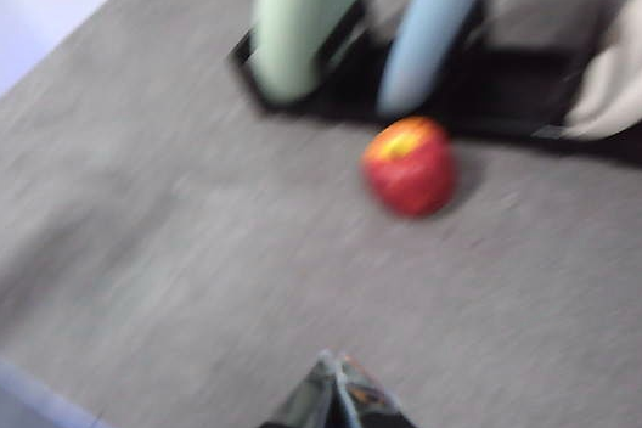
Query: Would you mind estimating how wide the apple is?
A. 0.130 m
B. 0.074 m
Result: B. 0.074 m
